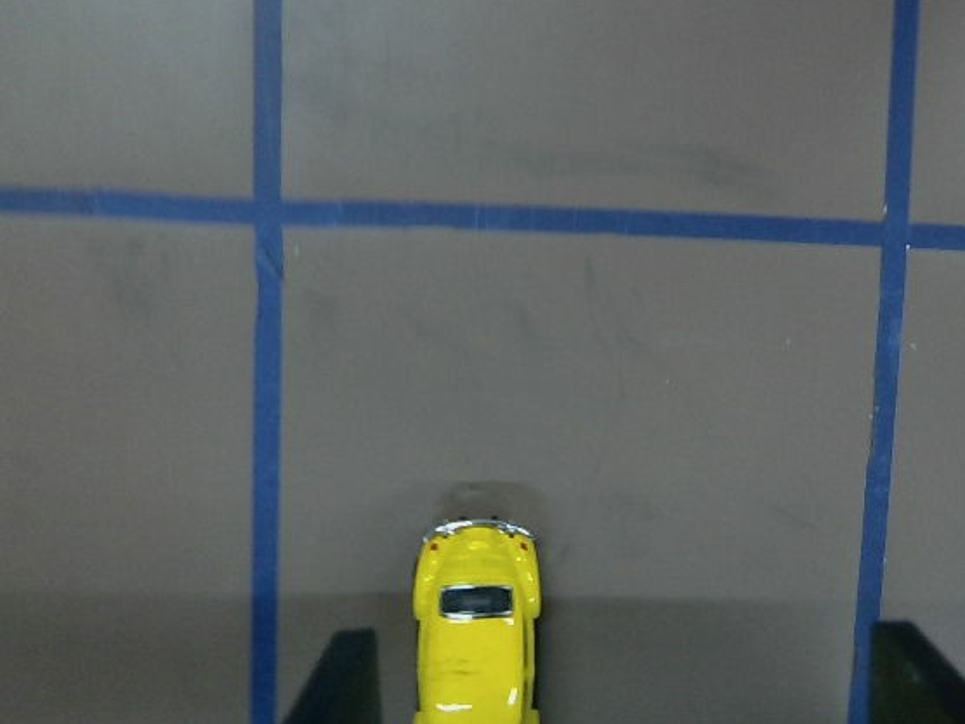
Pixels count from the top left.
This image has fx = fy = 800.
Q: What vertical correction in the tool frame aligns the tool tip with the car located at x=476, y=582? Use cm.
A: down 3.2 cm
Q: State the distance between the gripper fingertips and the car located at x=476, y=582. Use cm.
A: 12.7 cm
